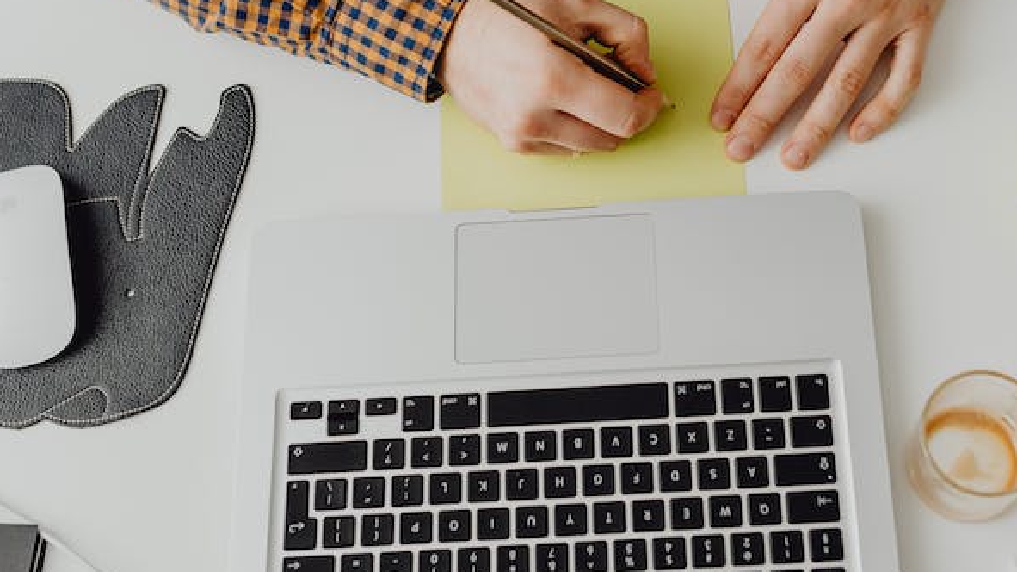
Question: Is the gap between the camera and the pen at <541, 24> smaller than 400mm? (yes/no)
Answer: No.

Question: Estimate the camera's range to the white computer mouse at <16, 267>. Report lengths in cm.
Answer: 82.7

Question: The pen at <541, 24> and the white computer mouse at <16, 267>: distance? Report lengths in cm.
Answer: 29.8

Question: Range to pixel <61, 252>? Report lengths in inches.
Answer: 32.7

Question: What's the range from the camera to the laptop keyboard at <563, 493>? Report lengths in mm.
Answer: 772

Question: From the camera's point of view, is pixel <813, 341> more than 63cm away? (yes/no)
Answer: Yes.

